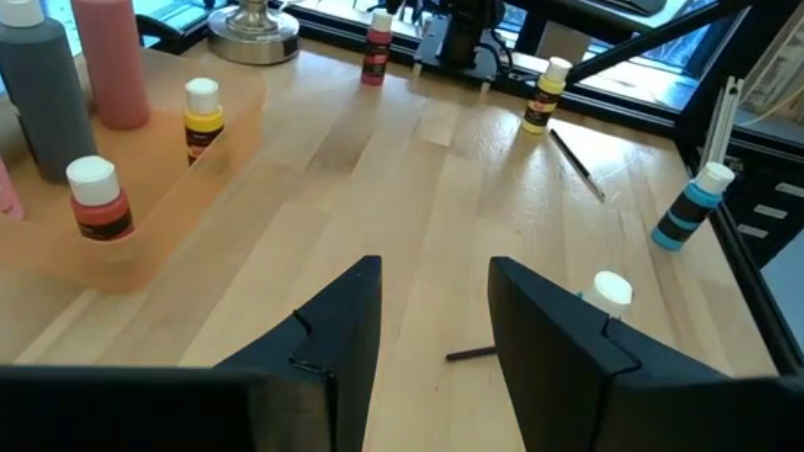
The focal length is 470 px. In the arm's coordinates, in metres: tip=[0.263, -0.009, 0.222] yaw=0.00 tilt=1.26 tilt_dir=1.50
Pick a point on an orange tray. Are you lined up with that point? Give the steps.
Orange tray: at (38, 242)
Spot straight below the gripper: below the picture
Offset right in the picture: about -0.214 m
Offset up in the picture: about 0.156 m
Picture right, in the arm's axes = (cos(yaw), sin(yaw)) = (cos(0.00), sin(0.00)) = (1.000, 0.000)
Picture up, in the arm's axes = (-sin(yaw), cos(yaw)) = (0.000, 1.000)
Move = offset right * picture right + offset up * picture up = -0.214 * (1.000, 0.000) + 0.156 * (0.000, 1.000) = (-0.214, 0.156) m
New position = tip + move = (0.263, -0.009) + (-0.214, 0.156) = (0.049, 0.147) m
Distance to move = sqrt((-0.214)^2 + 0.156^2) = 0.265 m
Lined up (within 0.02 m)? 0.265 >= 0.02, so no
